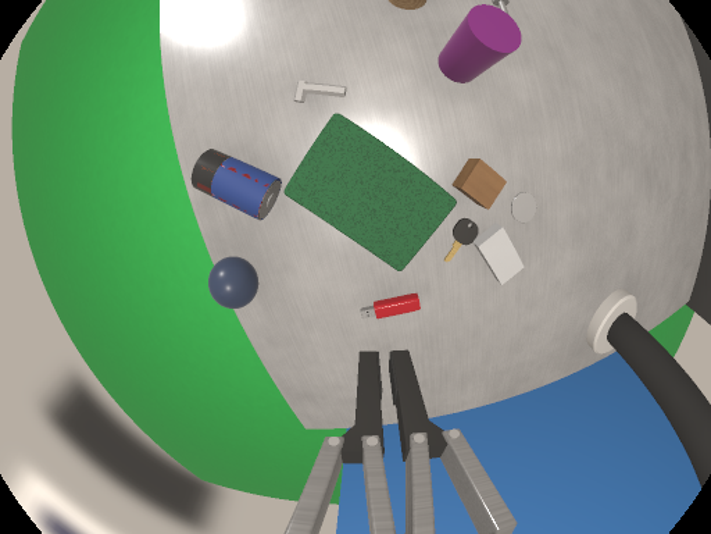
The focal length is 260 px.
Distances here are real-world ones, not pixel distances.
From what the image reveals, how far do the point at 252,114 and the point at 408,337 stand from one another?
0.761 feet

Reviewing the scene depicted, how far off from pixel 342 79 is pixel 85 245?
2.525 m

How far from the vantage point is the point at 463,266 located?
0.650 ft

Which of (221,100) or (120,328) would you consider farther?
(120,328)

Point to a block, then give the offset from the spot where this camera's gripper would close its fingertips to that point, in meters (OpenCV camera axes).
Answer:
(499,253), offset (0.096, -0.064, 0.036)

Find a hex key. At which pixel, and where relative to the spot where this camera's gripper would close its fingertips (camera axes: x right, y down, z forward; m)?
[317, 89], offset (-0.043, -0.175, 0.003)

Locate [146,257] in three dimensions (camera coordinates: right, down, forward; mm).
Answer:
(-1357, -59, 1274)

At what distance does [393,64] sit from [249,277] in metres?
0.190

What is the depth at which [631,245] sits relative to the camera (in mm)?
173

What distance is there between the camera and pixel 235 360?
1.544m

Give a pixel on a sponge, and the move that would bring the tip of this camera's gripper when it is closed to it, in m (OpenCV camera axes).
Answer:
(370, 192), offset (-0.007, -0.100, 0.011)

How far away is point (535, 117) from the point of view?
0.144 metres

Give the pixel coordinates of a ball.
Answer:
[233,282]

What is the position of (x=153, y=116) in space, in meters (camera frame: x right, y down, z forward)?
(-1.116, -0.832, 0.924)

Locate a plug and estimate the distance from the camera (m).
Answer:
(392,306), 0.203 m

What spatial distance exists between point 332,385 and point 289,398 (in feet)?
0.212

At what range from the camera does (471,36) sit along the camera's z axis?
0.082 metres

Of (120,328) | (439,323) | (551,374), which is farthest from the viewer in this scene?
(120,328)

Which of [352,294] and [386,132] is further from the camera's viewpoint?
[352,294]

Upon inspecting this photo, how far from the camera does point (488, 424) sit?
0.425 metres

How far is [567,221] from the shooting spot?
0.571 feet

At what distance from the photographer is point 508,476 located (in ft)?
0.989

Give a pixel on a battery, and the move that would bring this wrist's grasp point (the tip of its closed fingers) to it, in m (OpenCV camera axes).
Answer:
[236, 182], offset (-0.095, -0.109, 0.007)
